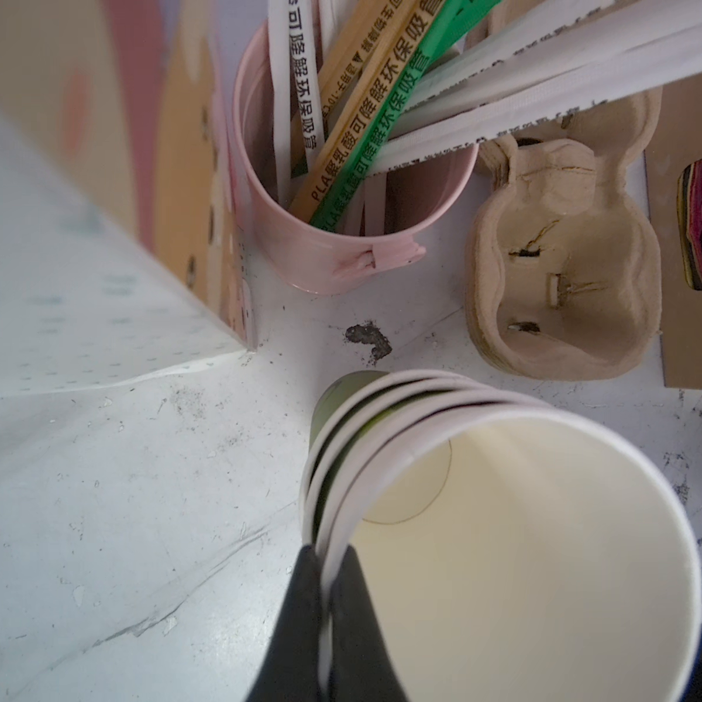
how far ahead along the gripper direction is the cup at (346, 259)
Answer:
Approx. 4.2 inches.
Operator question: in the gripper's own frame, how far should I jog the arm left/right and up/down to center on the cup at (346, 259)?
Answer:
Right by 0.4 inches; up by 1.7 inches.
